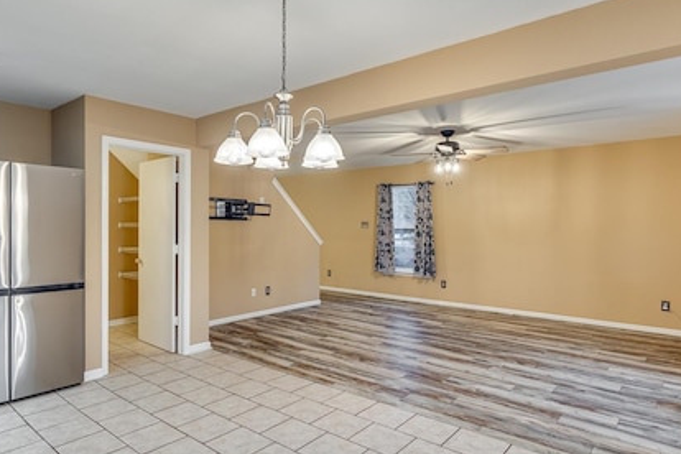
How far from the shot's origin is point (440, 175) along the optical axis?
796 centimetres

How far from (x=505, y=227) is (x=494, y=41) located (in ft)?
16.6

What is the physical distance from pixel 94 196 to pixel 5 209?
741mm

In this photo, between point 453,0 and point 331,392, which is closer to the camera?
point 453,0

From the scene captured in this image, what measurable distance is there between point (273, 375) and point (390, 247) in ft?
15.6

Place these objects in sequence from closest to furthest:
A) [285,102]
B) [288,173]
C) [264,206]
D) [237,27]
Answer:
[285,102], [237,27], [264,206], [288,173]

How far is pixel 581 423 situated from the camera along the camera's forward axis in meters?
3.38

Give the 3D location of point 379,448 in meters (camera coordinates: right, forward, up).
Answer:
(0.24, 2.88, -1.44)

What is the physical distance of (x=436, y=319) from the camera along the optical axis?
6785mm

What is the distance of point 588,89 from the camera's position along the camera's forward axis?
3.96 m

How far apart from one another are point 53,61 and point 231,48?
1368mm

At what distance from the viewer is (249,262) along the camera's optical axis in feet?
21.7

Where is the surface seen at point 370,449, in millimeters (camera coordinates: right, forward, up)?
(183, 2855, -1437)

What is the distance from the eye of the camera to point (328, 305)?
7.82 metres

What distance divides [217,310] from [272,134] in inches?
185

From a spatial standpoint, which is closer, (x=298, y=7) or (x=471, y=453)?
(x=298, y=7)

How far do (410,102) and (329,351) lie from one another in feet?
9.92

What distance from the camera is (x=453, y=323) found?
6.59 m

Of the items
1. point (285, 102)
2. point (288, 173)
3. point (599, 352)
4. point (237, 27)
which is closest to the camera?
point (285, 102)

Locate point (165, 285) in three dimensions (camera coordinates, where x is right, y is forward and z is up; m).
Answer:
(-2.01, 4.84, -0.67)

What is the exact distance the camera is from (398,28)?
2.69m

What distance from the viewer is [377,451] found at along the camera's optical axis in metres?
2.84

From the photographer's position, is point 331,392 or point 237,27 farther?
point 331,392
